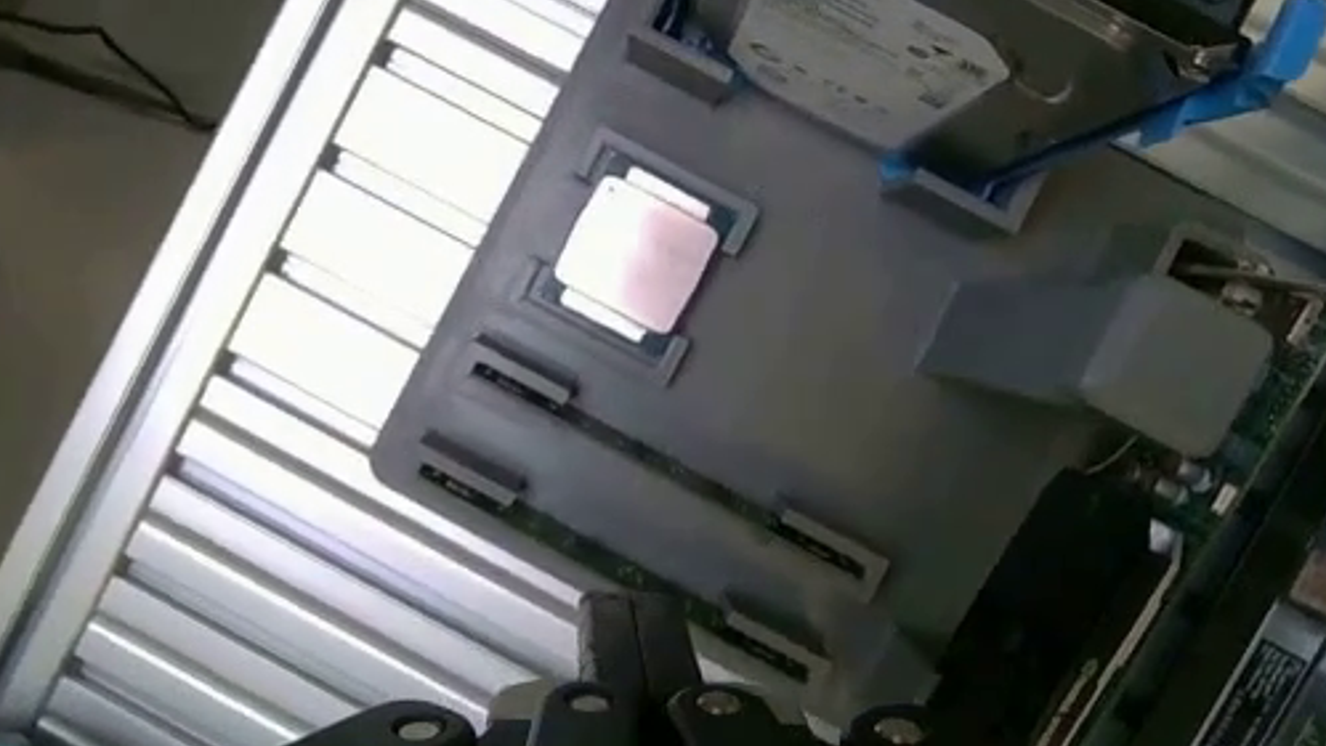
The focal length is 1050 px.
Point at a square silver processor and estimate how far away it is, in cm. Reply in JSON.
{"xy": [639, 250], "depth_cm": 32.9}
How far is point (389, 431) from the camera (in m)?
0.35
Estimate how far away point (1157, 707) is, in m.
0.33
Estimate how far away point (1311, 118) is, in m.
0.34
